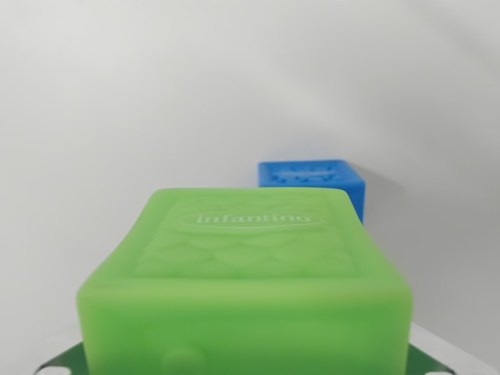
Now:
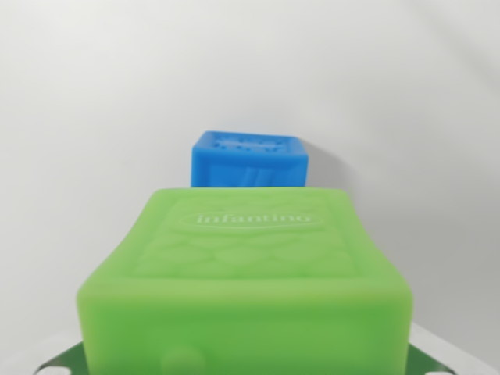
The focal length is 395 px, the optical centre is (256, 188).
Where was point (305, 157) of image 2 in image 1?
[362, 183]
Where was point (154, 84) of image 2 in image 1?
[208, 124]
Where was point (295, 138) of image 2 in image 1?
[343, 161]
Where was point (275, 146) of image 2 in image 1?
[328, 173]
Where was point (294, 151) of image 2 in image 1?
[349, 177]
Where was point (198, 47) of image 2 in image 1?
[246, 87]
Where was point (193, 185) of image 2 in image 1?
hidden
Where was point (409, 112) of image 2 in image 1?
[446, 127]
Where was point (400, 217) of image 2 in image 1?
[445, 225]
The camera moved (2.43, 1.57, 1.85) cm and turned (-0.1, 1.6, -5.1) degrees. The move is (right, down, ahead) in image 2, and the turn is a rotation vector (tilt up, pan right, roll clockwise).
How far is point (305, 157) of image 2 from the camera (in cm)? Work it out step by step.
Same point in image 1: (362, 183)
Lens distortion: small
Corrected for the turn = (362, 183) rotated by (0.1, -1.6, 5.1) degrees = (350, 191)
Parallax in x = 350 - 305 = 45 px
Pixels from centre = 350 - 256 = 94 px
Depth = (focal length * move right - pixels from centre * move ahead) / parallax = (395 * 2.43 - 94 * 1.85) / 45 = (959.85 - 173.9) / 45 = 785.95 / 45 = 17.5 cm
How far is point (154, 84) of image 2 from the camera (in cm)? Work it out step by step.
Same point in image 1: (208, 124)
Lens distortion: small
Corrected for the turn = (208, 124) rotated by (0.1, -1.6, 5.1) degrees = (203, 119)
Parallax in x = 203 - 154 = 49 px
Pixels from centre = 203 - 256 = -53 px
Depth = (focal length * move right - pixels from centre * move ahead) / parallax = (395 * 2.43 - (-53) * 1.85) / 49 = (959.85 - (-98.05)) / 49 = 1057.9 / 49 = 21.6 cm
